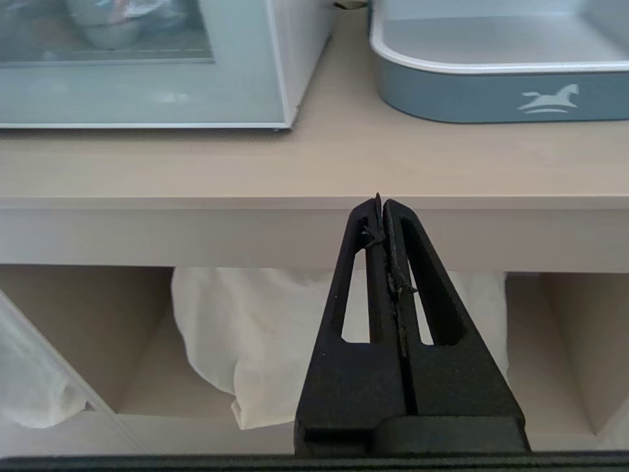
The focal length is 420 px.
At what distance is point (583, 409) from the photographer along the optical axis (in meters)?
0.675

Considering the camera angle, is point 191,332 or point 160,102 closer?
point 160,102

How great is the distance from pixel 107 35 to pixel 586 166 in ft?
1.495

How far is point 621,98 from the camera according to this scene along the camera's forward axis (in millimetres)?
397

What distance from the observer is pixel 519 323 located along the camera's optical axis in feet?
2.637

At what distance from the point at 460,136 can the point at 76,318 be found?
0.615 metres

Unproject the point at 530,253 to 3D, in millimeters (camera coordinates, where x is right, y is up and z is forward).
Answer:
(205, -17, 389)

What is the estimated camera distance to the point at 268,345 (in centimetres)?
69.4

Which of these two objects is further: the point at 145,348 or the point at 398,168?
the point at 145,348

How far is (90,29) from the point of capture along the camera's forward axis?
40.7 cm

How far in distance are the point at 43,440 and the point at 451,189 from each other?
94.4 centimetres

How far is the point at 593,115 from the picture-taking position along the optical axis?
410mm

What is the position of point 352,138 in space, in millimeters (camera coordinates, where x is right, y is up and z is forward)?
(39, 100, 434)

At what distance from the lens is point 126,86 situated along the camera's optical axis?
43.1cm

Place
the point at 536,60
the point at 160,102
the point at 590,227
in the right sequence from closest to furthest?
the point at 590,227 → the point at 160,102 → the point at 536,60

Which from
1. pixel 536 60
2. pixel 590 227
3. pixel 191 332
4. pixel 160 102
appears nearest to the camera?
pixel 590 227

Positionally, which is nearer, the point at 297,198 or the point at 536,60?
the point at 297,198

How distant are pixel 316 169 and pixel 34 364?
0.703m

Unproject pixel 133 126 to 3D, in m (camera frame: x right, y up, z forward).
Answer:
(-0.190, 0.116, 0.460)

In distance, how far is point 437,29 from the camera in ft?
2.081

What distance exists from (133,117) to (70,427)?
667 mm

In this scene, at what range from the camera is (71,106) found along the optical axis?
17.94 inches
